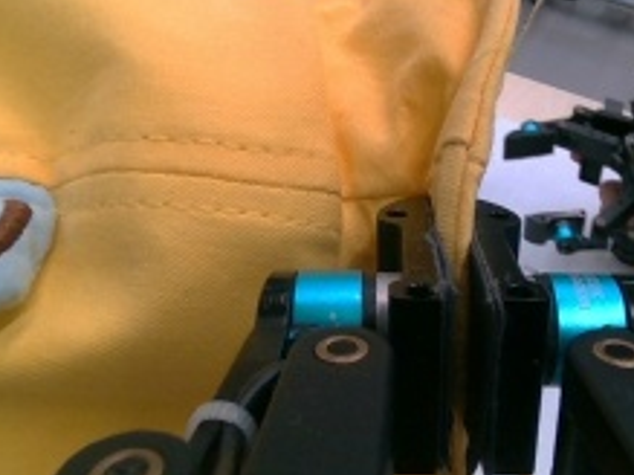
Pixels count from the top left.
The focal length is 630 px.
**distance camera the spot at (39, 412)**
5.5 inches

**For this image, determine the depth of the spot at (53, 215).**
5.8 inches

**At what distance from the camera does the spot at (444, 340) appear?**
3.2 inches

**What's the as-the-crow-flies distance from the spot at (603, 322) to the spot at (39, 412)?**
4.6 inches

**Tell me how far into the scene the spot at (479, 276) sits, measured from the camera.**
3.5 inches

